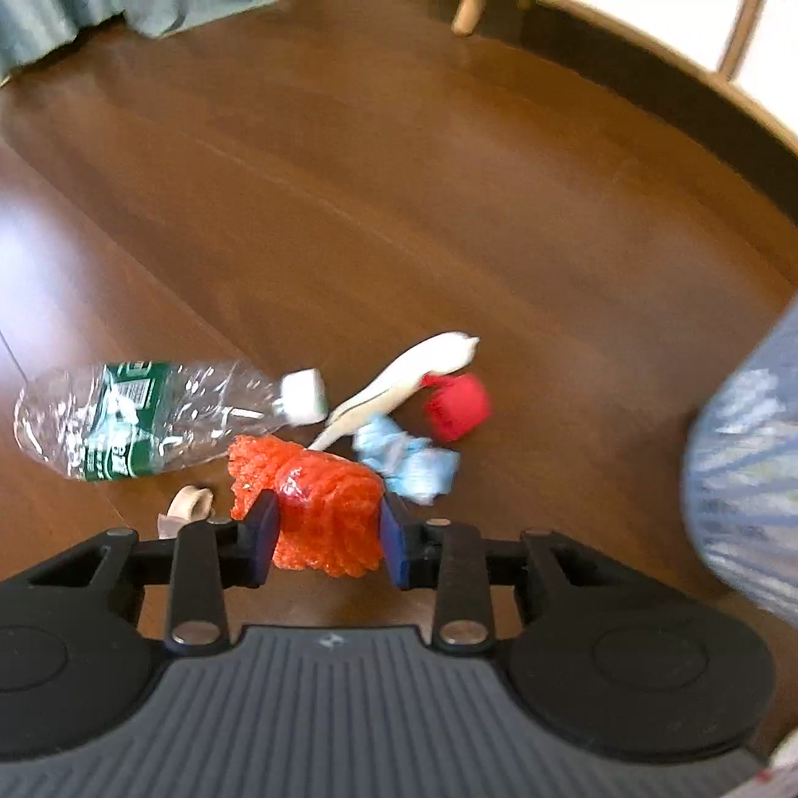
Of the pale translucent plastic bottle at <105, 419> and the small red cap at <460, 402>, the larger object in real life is the pale translucent plastic bottle.
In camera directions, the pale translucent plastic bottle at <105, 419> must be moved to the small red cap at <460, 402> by 0.23 m to the right, 0.01 m up and 0.02 m back.
